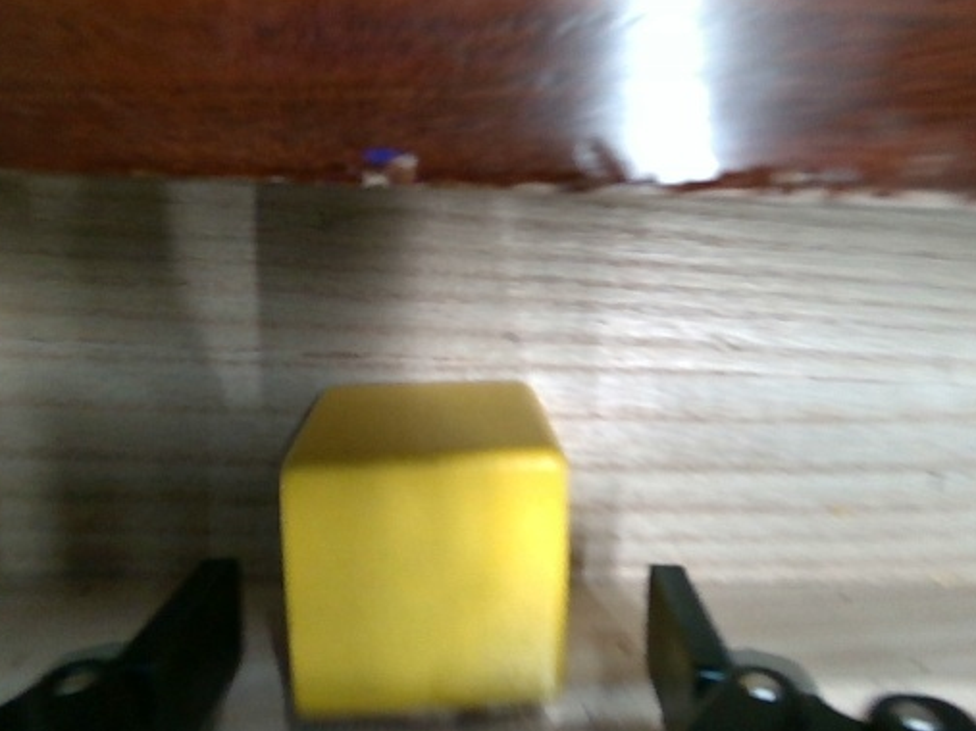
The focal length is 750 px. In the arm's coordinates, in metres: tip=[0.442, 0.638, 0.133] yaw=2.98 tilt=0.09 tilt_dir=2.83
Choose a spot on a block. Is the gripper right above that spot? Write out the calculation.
Block: at (422, 545)
Spot straight below the gripper: (450, 587)
Offset right in the image: about -0.005 m
Offset up in the image: about 0.025 m
Image right, in the arm's axes = (cos(yaw), sin(yaw)) = (cos(2.98), sin(2.98)) = (-0.987, 0.161)
Image up, in the arm's axes = (-sin(yaw), cos(yaw)) = (-0.161, -0.987)
Move = offset right * image right + offset up * image up = -0.005 * (-0.987, 0.161) + 0.025 * (-0.161, -0.987) = (0.001, -0.025) m
New position = tip + move = (0.442, 0.638) + (0.001, -0.025) = (0.443, 0.613) m
Distance to move = sqrt(0.001^2 + (-0.025)^2) = 0.025 m
Lined up (within 0.02 m)? 0.025 >= 0.02, so no
